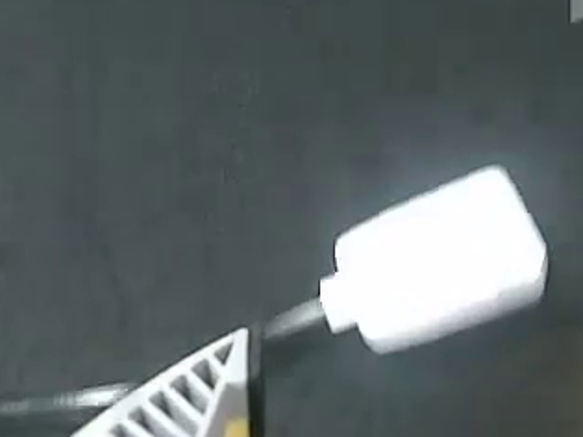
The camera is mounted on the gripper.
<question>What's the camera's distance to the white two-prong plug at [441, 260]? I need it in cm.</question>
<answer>The depth is 21 cm.</answer>
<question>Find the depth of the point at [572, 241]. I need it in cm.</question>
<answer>Maybe 22 cm.</answer>
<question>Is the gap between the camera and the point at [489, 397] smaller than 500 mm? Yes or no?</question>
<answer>yes</answer>
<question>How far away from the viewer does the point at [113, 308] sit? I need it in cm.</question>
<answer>It's roughly 24 cm from the lens.</answer>
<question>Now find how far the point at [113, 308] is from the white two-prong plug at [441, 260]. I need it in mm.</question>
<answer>They're about 95 mm apart.</answer>
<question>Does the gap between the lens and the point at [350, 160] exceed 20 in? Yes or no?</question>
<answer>no</answer>
